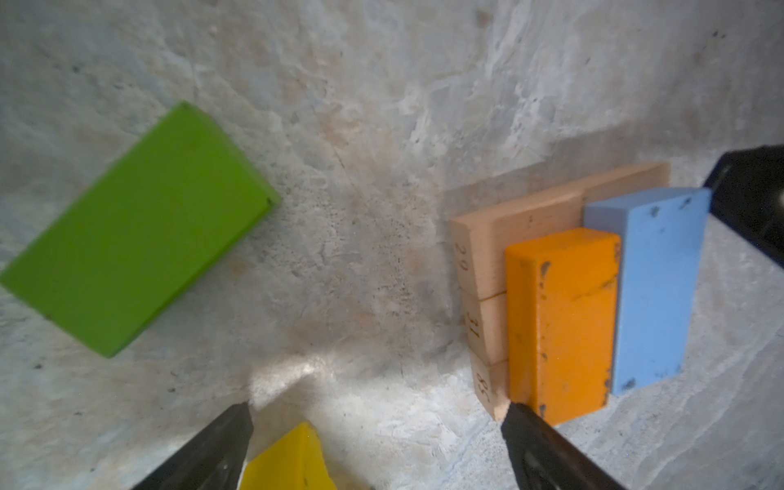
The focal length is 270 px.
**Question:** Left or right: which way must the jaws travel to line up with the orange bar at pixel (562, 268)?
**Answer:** Right

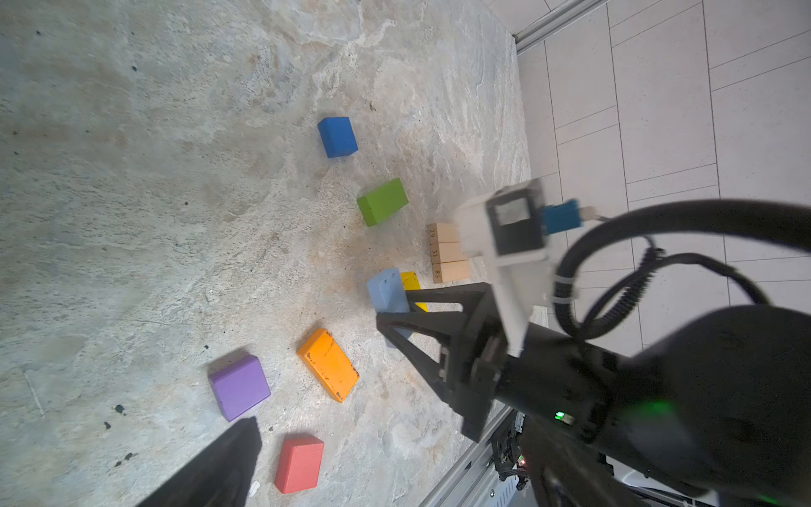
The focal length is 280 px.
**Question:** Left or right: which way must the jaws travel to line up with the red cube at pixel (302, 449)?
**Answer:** Left

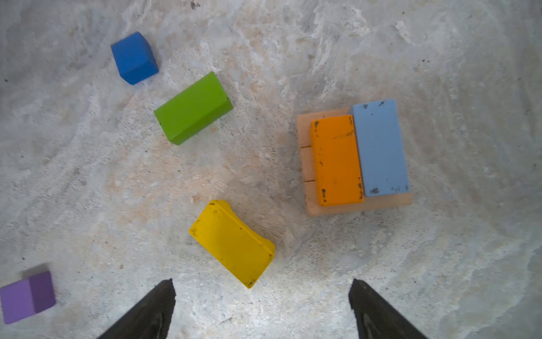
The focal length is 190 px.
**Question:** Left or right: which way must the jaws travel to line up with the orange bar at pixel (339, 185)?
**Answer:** Right

